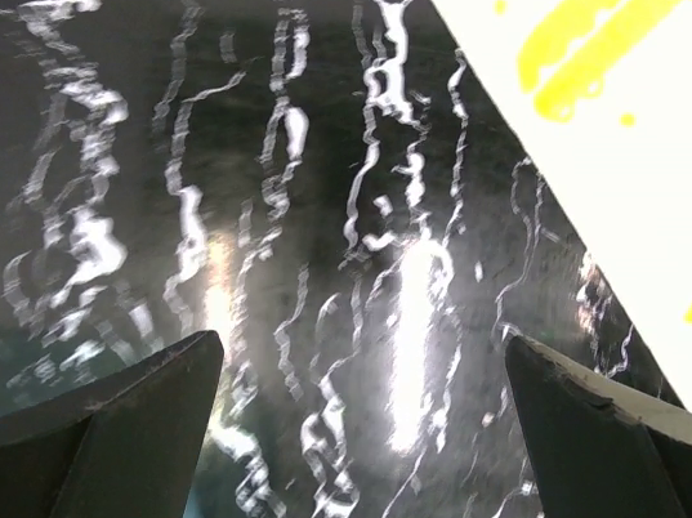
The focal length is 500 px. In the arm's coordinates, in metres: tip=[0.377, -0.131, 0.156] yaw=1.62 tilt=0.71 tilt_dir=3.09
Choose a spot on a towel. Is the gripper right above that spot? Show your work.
Towel: pixel (652, 139)
Going straight down, the gripper lands at: (344, 278)
Gap right in the image ≈ 0.181 m
Gap up in the image ≈ 0.082 m
Image right, in the arm's axes = (cos(yaw), sin(yaw)) = (cos(1.62), sin(1.62)) = (-0.049, 0.999)
Image up, in the arm's axes = (-sin(yaw), cos(yaw)) = (-0.999, -0.049)
Move = gap right · image right + gap up · image up = 0.181 · (-0.049, 0.999) + 0.082 · (-0.999, -0.049) = (-0.091, 0.177) m
Target = tip + move = (0.377, -0.131) + (-0.091, 0.177) = (0.286, 0.046) m
Distance to move = √((-0.091)² + 0.177²) = 0.199 m
Lined up (within 0.02 m)? 0.199 ≥ 0.02, so no
